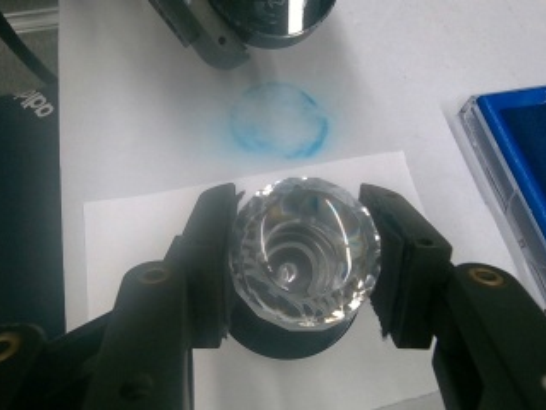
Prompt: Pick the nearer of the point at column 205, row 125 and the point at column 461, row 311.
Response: The point at column 461, row 311

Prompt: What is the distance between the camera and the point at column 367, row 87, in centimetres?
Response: 19.7 cm

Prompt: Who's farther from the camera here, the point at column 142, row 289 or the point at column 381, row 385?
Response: The point at column 381, row 385

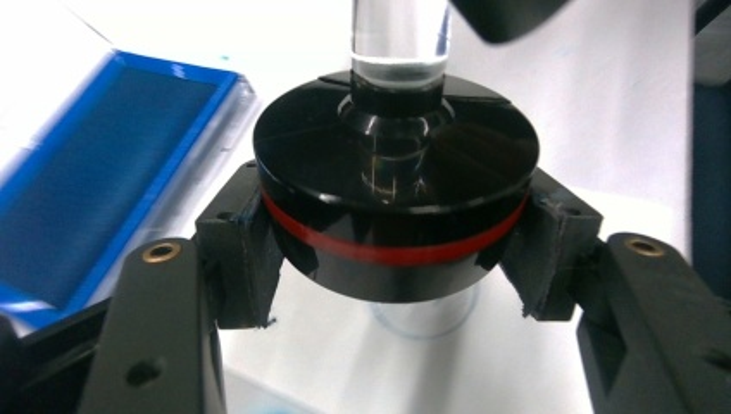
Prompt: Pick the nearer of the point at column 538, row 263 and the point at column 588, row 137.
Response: The point at column 538, row 263

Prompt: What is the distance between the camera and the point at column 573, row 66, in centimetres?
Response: 17.1 cm

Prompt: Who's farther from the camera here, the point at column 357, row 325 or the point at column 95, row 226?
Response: The point at column 95, row 226

